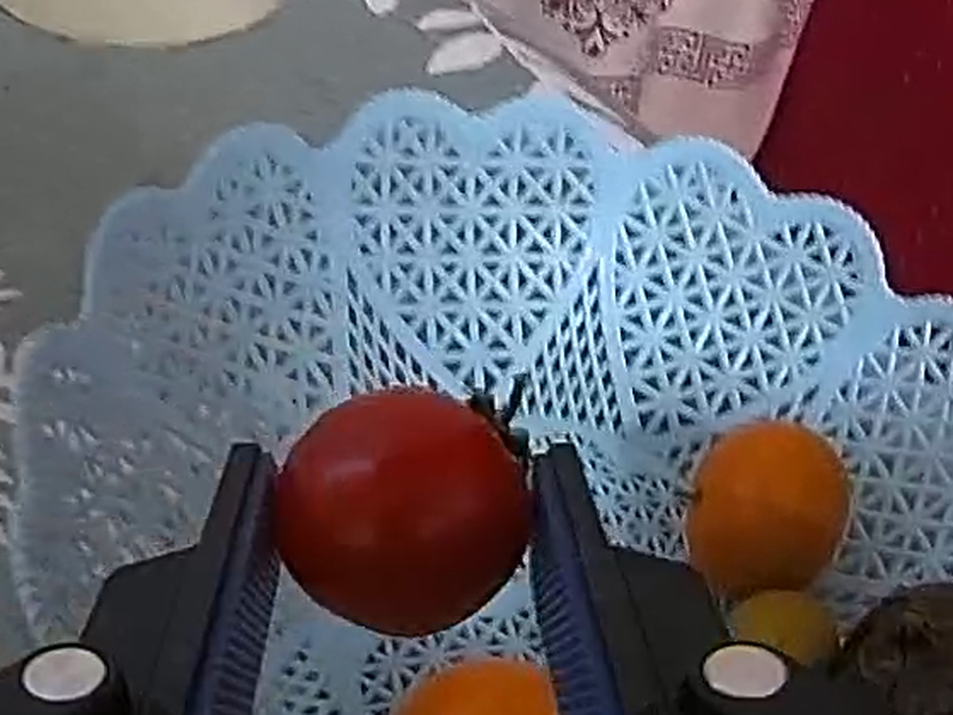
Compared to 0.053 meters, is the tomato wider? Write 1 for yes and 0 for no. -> 0
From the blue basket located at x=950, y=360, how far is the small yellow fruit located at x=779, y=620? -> 0.082 meters
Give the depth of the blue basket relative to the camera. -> 0.225 meters
